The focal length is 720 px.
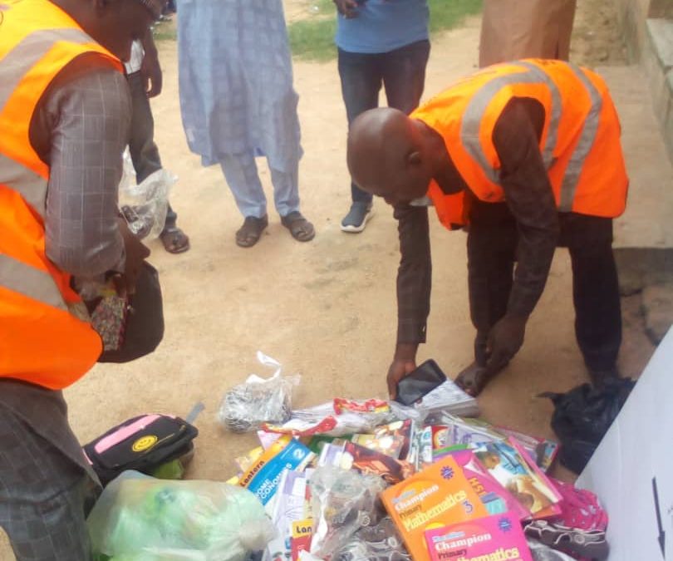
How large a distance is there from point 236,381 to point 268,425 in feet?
1.45

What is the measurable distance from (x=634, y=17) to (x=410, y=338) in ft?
13.5

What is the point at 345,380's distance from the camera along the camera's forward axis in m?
2.78

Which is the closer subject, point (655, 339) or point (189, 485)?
point (189, 485)

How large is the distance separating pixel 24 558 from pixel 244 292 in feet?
6.01

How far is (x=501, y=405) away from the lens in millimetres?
2584

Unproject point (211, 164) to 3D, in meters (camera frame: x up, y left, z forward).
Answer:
(0.59, 0.63, 3.64)

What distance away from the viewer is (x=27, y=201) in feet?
4.46

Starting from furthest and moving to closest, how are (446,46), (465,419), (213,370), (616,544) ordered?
1. (446,46)
2. (213,370)
3. (465,419)
4. (616,544)

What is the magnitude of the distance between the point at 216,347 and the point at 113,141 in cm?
178

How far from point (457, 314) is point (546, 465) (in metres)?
0.95

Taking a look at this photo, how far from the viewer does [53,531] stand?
5.38ft

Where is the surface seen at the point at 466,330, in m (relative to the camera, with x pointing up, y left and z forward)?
(-0.21, -0.54, 2.98)

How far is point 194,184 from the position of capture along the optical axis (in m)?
4.50

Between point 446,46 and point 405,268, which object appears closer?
point 405,268

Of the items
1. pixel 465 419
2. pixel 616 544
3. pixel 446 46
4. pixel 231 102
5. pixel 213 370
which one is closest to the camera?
pixel 616 544

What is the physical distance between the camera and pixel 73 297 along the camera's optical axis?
5.03 feet

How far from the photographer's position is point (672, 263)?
2.99 meters

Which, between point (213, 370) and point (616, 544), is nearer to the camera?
point (616, 544)

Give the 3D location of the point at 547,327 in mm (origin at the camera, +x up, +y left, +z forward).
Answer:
(-188, -857, 2922)

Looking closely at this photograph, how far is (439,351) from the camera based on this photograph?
2879 mm

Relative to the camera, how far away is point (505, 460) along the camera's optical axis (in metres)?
2.01

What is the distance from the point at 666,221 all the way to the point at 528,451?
1438 millimetres
